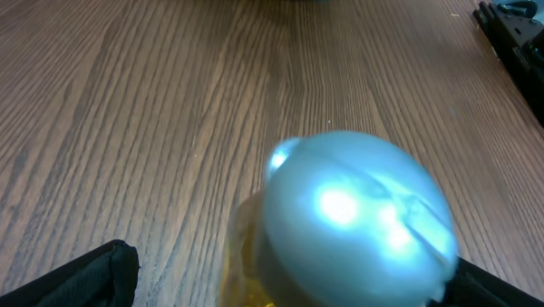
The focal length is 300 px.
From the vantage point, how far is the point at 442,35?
0.406 meters

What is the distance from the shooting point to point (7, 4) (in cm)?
30.8

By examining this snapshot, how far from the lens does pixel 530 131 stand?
316 mm

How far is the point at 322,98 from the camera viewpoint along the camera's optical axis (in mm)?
296

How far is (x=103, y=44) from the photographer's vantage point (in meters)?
0.295

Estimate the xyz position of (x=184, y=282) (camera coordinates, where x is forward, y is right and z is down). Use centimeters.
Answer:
(18.3, -5.4, 8.0)

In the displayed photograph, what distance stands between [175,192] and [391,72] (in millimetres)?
272

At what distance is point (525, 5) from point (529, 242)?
36.6cm

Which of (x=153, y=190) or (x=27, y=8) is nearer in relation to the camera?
(x=153, y=190)

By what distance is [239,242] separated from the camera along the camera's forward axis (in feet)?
0.662

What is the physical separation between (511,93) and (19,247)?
0.496 metres

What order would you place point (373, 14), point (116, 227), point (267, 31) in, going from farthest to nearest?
point (373, 14)
point (267, 31)
point (116, 227)

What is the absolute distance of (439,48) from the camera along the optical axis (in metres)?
0.385

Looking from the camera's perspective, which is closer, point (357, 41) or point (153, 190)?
point (153, 190)

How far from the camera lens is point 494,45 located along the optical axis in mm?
405

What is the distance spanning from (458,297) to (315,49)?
1.015 ft

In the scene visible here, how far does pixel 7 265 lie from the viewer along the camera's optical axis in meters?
0.174

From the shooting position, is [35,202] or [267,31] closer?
[35,202]

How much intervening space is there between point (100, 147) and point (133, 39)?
0.452 ft

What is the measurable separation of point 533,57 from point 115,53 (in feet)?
1.534

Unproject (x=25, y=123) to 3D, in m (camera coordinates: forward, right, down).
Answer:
(0.230, -0.192, -0.023)

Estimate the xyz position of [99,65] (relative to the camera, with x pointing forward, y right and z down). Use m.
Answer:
(0.277, -0.162, -0.082)

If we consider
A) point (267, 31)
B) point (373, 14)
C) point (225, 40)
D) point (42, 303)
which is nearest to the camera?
point (42, 303)
